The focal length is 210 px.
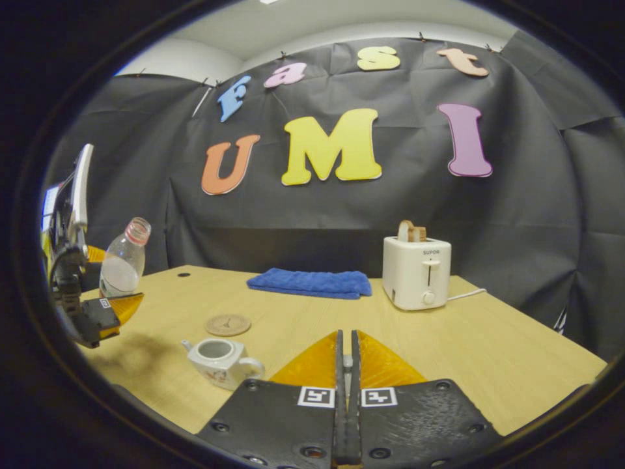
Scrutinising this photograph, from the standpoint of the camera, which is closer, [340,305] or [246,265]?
[340,305]

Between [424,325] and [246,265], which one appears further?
[246,265]

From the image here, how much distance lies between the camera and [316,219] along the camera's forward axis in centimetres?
68.2

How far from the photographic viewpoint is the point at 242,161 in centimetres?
81.2

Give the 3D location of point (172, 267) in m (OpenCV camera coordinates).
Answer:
(-0.784, 0.192, 0.948)

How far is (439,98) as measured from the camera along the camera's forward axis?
483 millimetres

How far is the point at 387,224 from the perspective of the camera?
0.60m

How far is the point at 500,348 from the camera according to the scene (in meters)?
0.17

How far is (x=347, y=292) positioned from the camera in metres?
0.51

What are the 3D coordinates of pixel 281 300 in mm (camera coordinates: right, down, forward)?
(-83, 186, 496)

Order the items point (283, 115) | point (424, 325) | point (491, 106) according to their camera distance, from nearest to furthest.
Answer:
point (424, 325)
point (491, 106)
point (283, 115)

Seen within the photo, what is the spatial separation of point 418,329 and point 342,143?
650 millimetres

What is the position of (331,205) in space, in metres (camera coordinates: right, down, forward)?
(0.060, -0.106, 0.664)

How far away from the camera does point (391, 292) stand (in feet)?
1.45

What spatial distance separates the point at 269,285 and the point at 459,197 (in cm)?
63.5

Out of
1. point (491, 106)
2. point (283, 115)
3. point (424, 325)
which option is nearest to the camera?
point (424, 325)

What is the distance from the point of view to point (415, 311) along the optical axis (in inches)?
14.75

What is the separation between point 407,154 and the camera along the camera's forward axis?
549 mm

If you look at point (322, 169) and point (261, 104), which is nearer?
point (322, 169)

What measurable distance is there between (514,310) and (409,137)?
2.064 ft

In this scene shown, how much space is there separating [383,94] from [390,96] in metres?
0.03

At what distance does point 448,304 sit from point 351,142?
622 millimetres

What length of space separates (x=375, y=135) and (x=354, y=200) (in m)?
0.26
